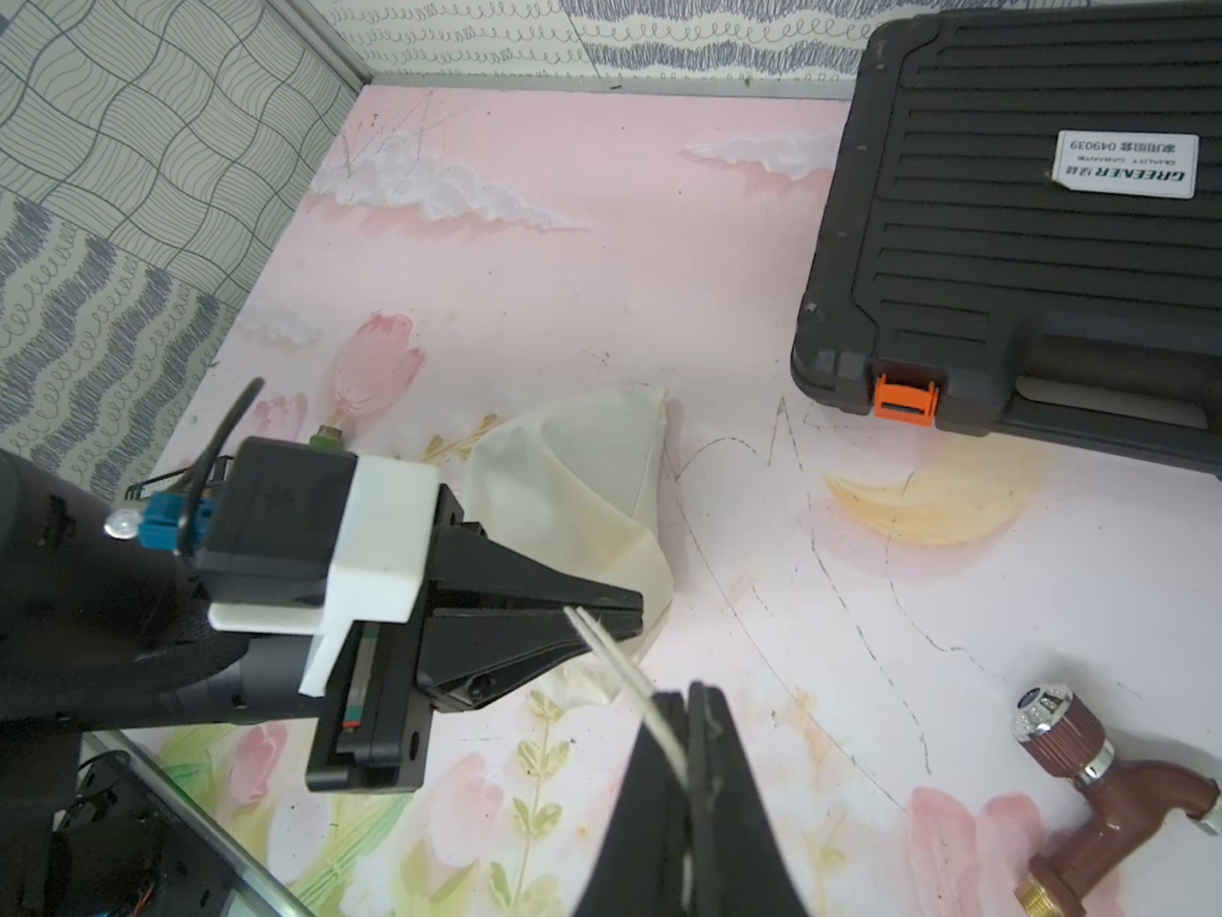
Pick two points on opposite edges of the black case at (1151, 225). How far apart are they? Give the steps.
True size ≈ 26.9 cm
Edge pixels: (1151, 5), (1151, 459)
Size in pixels = 459 − 5 = 454 px
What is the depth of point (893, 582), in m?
0.37
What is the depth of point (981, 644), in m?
0.35
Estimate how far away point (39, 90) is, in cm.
54.8
